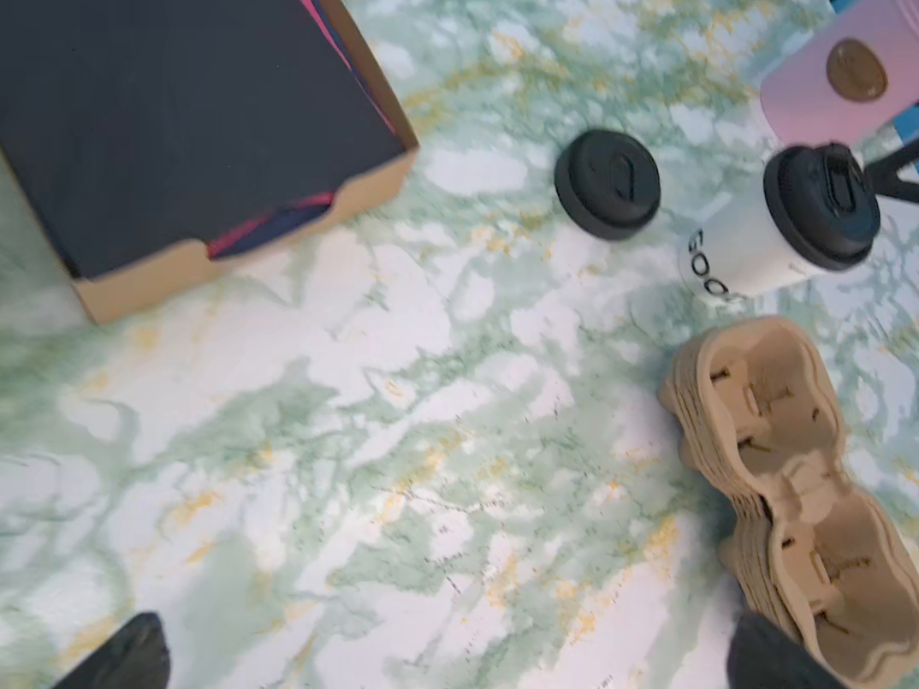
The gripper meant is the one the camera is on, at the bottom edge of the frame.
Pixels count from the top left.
- remaining stroke from the gripper tips to the cardboard tray located at column 150, row 282: 8.8 inches
- the cardboard tray located at column 150, row 282 horizontal offset from tool tip: 6.1 inches left
